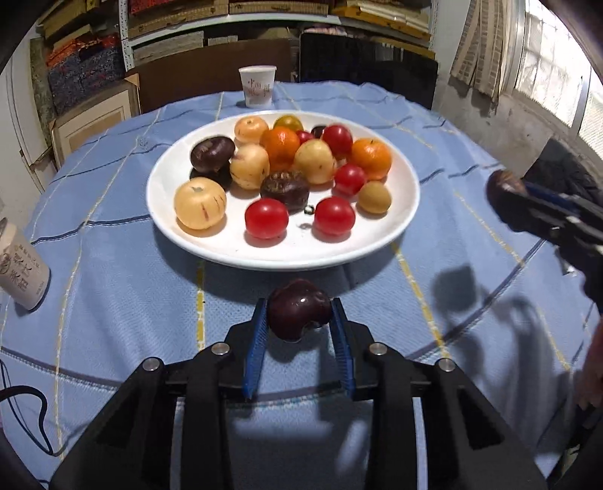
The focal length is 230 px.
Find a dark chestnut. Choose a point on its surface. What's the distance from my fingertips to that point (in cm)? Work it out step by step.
Where the fingertips would meet: at (297, 309), depth ≈ 13.1 cm
Dark chestnut: at (298, 307), depth ≈ 10.6 cm
Forward = object depth - fingertip depth = 10.6 - 13.1 = -2.5 cm
Right of the fingertips ≈ 0.0 cm
Down from the fingertips ≈ -0.8 cm
Distance = √(forward² + right² + down²) = √((-2.5)² + 0.0² + (-0.8)²) = 2.6 cm
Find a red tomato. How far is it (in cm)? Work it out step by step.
Pixel: (267, 216)
Edge pixels: (244, 218), (288, 218)
Size in pixels = 288 - 244 = 44 px
Physical size ≈ 3.0 cm
Distance = focal length × physical size / size in pixels = 230 × 3.0 / 44 = 15.7 cm
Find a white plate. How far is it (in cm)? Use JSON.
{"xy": [300, 250], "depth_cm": 16.6}
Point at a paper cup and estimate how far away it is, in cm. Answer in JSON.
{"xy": [256, 78], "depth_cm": 33.9}
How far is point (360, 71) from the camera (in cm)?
99.0
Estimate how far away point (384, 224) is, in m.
0.178
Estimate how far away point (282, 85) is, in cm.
49.1
